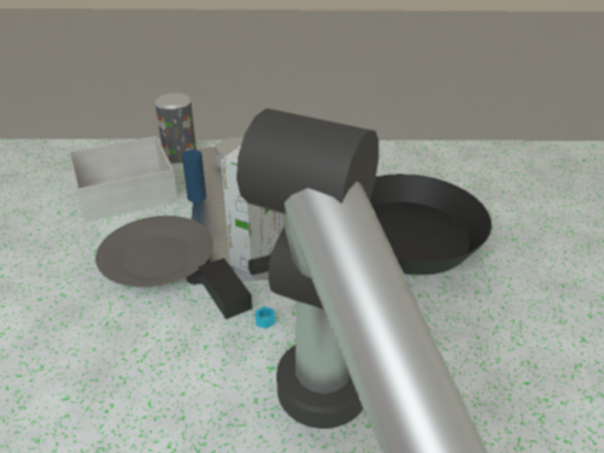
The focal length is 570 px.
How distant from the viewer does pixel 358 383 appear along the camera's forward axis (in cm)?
37.9

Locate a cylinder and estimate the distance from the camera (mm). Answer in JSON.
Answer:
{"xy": [194, 175], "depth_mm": 954}

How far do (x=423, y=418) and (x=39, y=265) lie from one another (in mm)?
687

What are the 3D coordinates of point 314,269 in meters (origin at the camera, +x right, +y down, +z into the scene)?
(0.008, 0.030, 0.408)

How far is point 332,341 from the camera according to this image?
581 mm

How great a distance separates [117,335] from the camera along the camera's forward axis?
0.741 m

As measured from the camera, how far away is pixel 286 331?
2.450ft

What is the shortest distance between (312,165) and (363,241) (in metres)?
0.066

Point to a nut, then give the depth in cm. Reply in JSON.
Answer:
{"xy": [264, 321], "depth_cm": 74.4}

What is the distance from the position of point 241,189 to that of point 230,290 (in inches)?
13.66

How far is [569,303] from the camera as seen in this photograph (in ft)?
2.597

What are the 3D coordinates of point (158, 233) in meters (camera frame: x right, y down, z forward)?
(-0.228, 0.010, 0.906)

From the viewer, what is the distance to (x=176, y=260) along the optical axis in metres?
0.855

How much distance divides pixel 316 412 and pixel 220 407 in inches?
4.56

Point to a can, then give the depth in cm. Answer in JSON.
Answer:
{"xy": [175, 125], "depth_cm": 104.6}

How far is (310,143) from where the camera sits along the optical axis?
1.357 ft

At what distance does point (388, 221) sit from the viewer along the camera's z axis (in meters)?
0.939

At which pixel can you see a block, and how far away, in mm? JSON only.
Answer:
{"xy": [226, 288], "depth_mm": 772}
